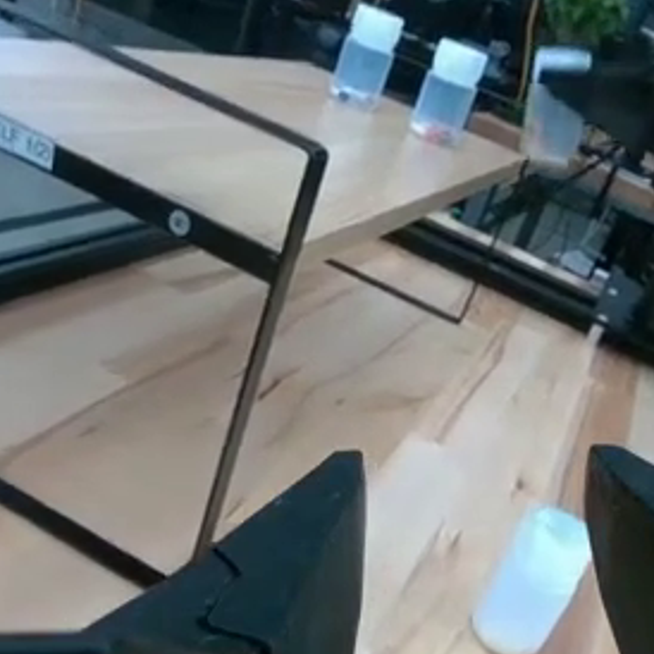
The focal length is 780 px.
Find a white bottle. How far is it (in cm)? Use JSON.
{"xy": [535, 578], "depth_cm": 31.3}
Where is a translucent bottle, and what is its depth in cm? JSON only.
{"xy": [361, 70], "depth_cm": 52.7}
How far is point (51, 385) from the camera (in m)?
0.383
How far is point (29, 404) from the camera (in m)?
0.364
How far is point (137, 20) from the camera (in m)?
3.995
